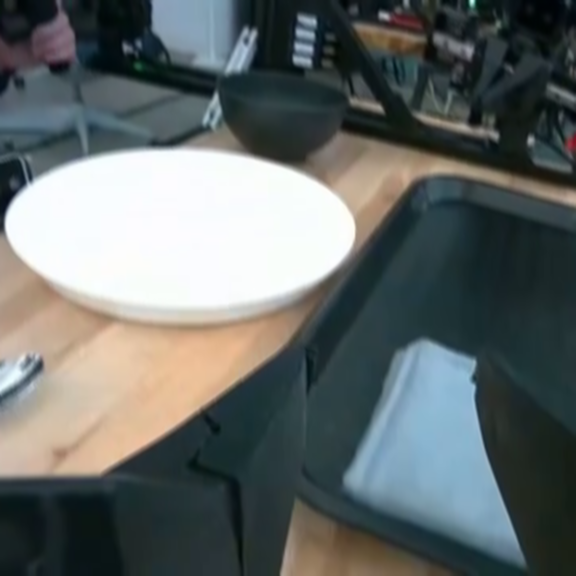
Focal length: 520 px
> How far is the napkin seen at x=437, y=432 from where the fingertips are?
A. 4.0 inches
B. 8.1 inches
B
